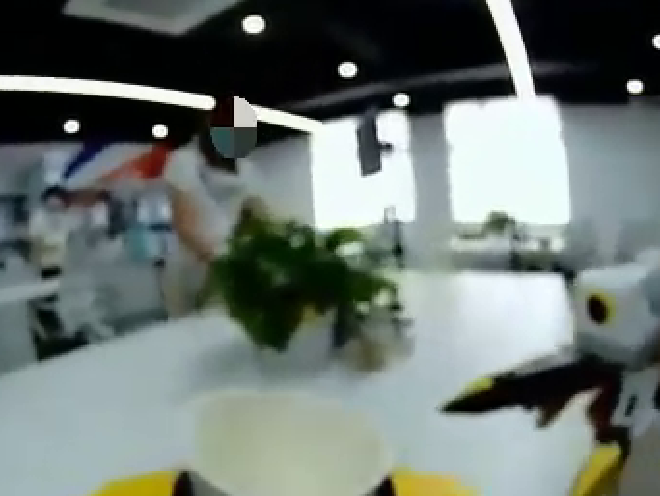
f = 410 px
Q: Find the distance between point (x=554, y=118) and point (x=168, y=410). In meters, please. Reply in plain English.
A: About 5.46 m, straight-line.
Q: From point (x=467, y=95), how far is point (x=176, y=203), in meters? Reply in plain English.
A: Looks like 4.78 m.
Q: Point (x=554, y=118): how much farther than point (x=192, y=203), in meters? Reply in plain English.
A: My estimate is 3.08 m.
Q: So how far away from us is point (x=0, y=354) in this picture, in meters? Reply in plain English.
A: I'd say 0.79 m.
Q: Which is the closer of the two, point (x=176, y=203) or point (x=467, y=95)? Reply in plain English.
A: Point (x=176, y=203), I think.
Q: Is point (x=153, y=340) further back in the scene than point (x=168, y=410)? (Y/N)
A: Y.
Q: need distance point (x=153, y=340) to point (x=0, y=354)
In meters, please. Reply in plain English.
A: My estimate is 0.45 m.
